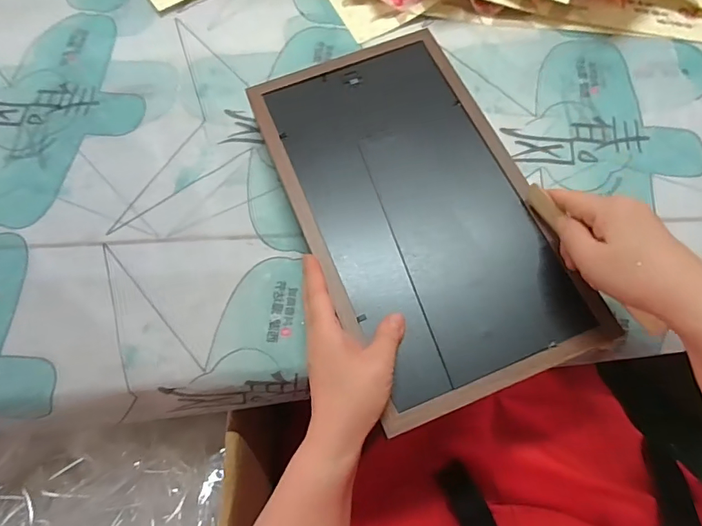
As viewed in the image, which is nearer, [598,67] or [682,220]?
[682,220]

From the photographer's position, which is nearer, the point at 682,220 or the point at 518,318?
the point at 518,318

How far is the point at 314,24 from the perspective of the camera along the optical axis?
21.43 inches

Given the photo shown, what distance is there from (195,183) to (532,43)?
0.413 metres

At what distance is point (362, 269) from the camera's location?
0.382 meters

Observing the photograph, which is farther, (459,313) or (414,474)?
(414,474)

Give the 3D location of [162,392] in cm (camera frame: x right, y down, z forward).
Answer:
(-16.4, 11.2, 39.6)

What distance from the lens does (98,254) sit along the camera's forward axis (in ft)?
1.445

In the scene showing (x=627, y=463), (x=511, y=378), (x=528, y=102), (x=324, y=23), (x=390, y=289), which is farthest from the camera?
(x=324, y=23)

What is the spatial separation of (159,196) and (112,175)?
5.8 centimetres

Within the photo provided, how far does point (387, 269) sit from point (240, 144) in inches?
8.71

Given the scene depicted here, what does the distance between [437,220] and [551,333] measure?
12.8 cm

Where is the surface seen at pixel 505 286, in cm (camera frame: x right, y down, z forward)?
(12.4, 1.9, 36.5)

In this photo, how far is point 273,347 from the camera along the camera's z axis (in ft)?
1.313

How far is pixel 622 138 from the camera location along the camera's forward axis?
1.544 feet

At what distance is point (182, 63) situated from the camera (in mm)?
523

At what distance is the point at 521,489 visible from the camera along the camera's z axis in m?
0.449

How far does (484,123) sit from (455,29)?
0.592ft

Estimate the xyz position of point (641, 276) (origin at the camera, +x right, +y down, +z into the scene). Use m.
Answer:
(0.186, 0.008, 0.292)

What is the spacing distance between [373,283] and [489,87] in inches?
10.92

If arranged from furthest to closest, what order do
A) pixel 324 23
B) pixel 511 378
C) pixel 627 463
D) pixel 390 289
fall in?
pixel 324 23, pixel 627 463, pixel 390 289, pixel 511 378

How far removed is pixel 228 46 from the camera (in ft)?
1.743

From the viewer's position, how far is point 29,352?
0.406m
